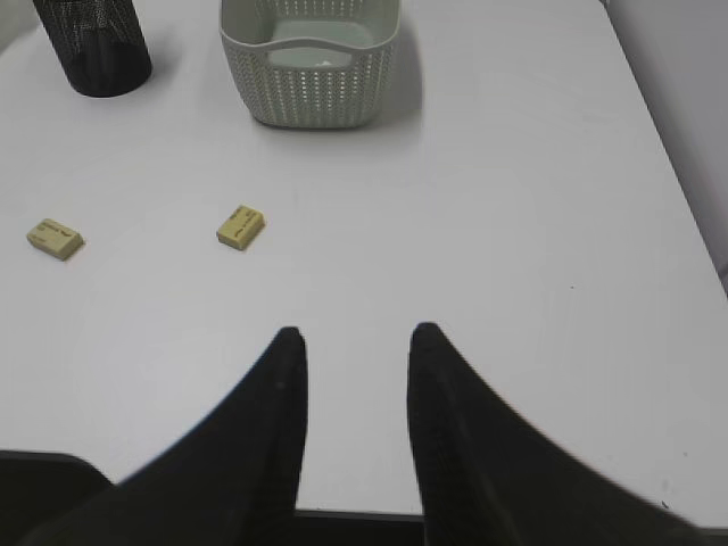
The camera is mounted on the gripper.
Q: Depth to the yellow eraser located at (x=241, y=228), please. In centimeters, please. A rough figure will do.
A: Somewhere near 41 cm.
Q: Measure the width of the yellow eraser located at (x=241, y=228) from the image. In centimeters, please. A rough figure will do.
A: Approximately 2 cm.
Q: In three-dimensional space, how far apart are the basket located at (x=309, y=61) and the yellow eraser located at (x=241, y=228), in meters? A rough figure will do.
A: Looks like 0.16 m.
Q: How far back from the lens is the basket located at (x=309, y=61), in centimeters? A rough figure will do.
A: 47 cm or so.
